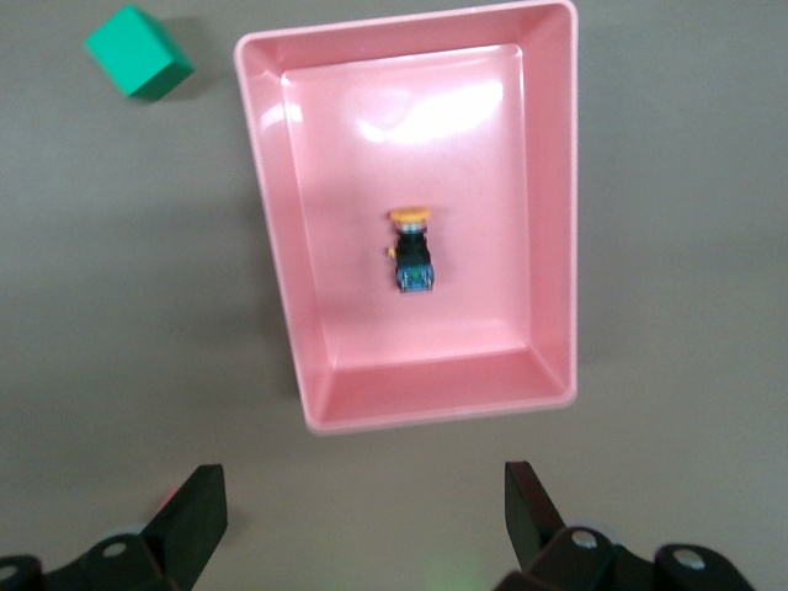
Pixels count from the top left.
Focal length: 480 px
1. How much approach distance remains between the fingertips and the pink tray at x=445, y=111?
Approx. 0.295m.
2. How much approach distance remains between the fingertips and the green cube?
Approx. 0.238m.
3. How far do I need to slide sideways to line up with the green cube?
0.195m left.
4. How far sideways must you move the gripper to be aligned with the pink tray?
0.058m right.
